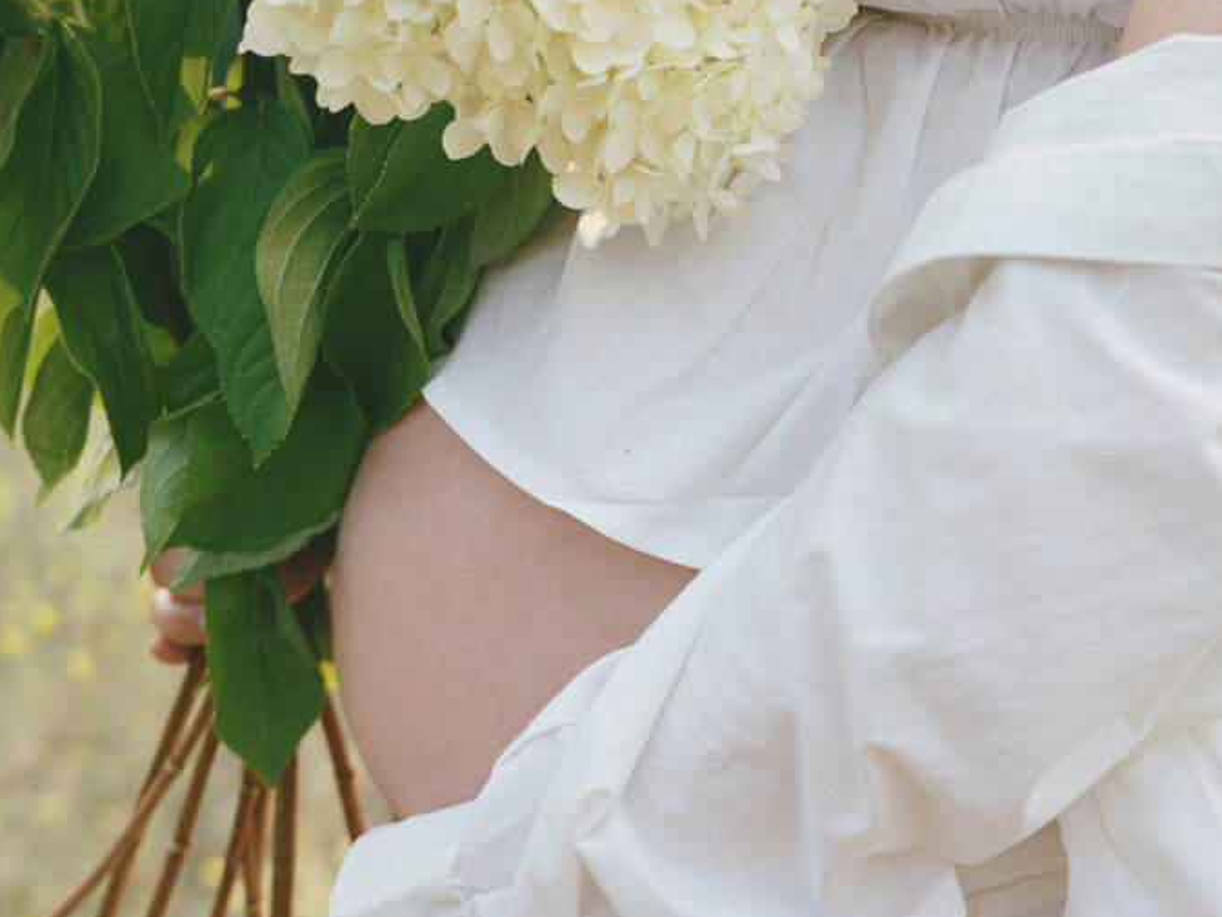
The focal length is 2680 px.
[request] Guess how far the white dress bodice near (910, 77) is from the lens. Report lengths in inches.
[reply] Approximately 37.8 inches
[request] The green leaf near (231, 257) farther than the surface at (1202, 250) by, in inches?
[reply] Approximately 8.5 inches
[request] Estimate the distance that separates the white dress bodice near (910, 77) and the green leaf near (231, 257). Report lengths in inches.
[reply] Approximately 10.4 inches
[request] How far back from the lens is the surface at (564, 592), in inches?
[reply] Approximately 37.3 inches
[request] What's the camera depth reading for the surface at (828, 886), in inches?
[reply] Approximately 33.0 inches
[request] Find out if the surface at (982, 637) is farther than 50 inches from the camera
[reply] Nope
